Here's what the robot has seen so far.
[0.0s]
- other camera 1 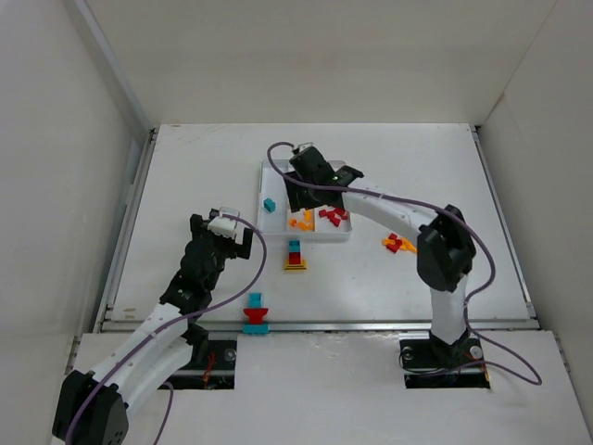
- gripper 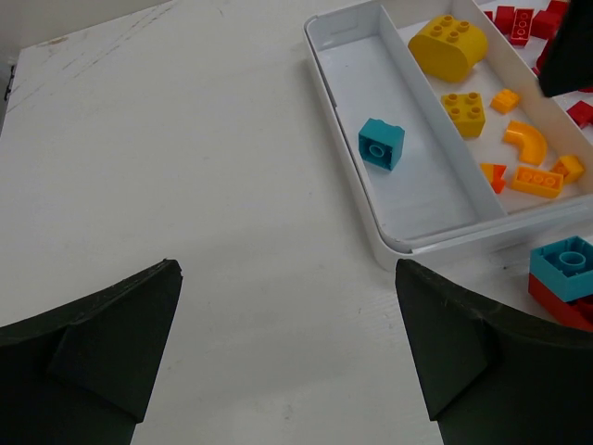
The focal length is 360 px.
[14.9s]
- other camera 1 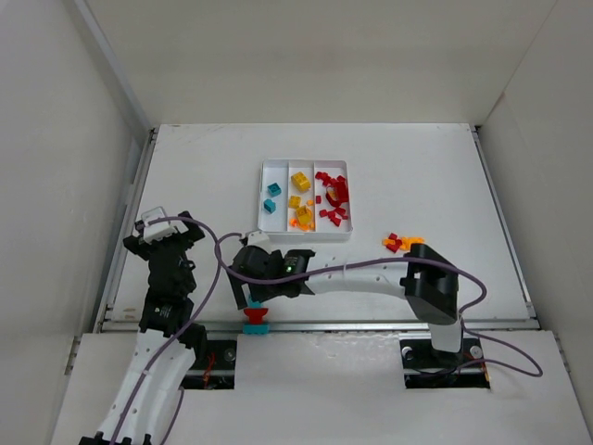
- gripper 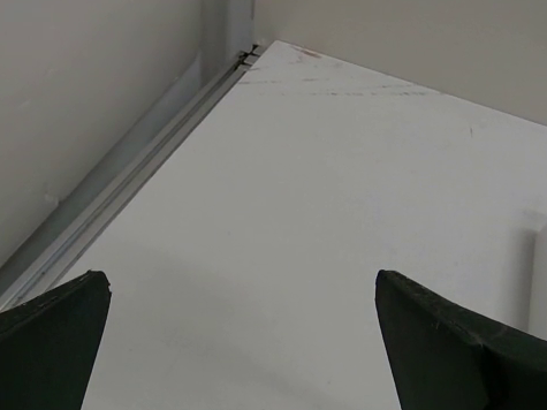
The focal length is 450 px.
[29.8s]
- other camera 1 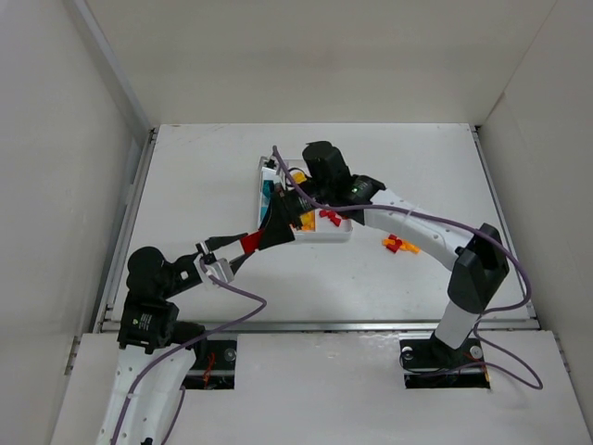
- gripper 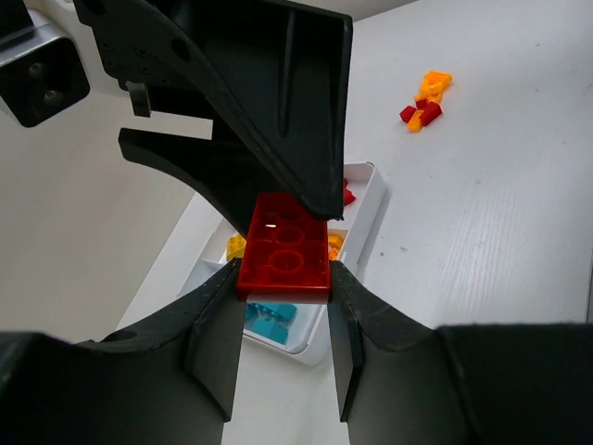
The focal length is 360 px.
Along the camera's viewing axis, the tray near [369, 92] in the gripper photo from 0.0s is 350 millimetres out.
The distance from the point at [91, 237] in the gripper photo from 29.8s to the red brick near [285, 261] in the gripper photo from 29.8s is 627 millimetres.
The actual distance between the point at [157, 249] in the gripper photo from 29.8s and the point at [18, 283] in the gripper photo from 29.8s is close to 236 millimetres.
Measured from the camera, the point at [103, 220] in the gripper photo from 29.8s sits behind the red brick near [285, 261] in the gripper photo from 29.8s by 524 millimetres.
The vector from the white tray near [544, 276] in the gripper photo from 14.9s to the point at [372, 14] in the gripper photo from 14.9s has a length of 369 millimetres.
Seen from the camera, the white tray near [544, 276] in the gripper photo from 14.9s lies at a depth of 396 millimetres.
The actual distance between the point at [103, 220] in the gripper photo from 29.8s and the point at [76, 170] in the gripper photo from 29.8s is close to 97 millimetres.
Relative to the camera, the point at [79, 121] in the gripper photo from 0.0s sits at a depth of 409 millimetres.
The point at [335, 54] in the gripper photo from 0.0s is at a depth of 382 millimetres.
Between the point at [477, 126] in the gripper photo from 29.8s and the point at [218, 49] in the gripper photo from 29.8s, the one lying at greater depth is the point at [477, 126] in the gripper photo from 29.8s.
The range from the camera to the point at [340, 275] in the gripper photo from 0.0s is 277 millimetres.
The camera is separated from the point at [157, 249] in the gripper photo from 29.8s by 739 millimetres.
